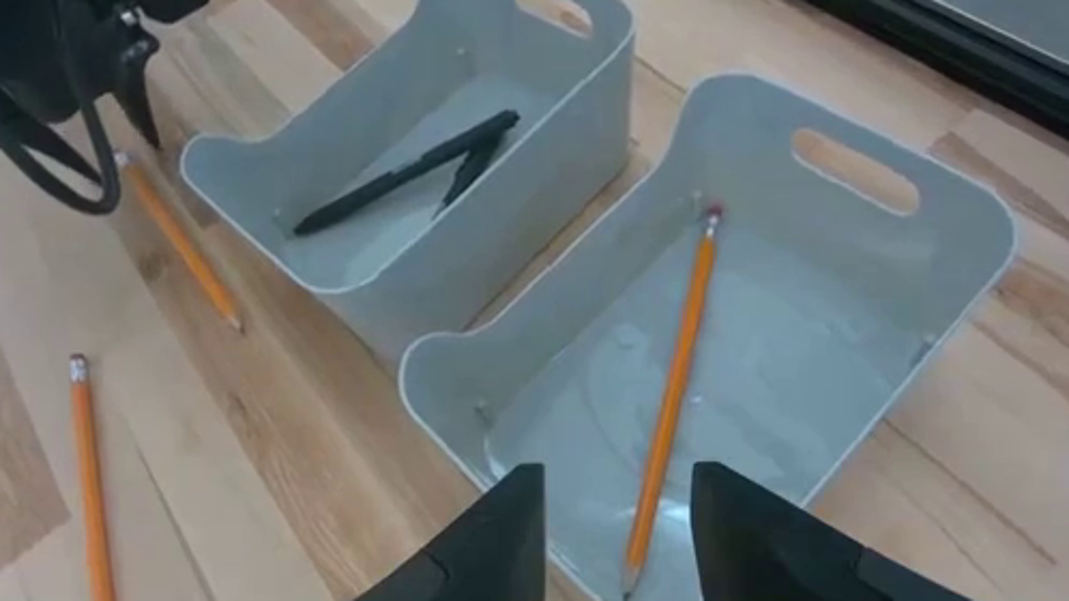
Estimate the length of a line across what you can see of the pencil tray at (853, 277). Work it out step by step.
True size: about 14.2 cm
Edge pixels: (608, 212), (848, 452)
Apparent size = sqrt((848 - 608)^2 + (452 - 212)^2) = 339 px
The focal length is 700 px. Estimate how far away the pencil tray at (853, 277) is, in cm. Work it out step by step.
Distance = focal length * true size / apparent size = 700 * 14.2 / 339 = 29.3 cm
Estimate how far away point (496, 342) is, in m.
0.288
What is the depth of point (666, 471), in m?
0.296
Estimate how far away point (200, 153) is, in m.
0.329
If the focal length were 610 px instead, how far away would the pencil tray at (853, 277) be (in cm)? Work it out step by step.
Distance = focal length * true size / apparent size = 610 * 14.2 / 339 = 25.6 cm
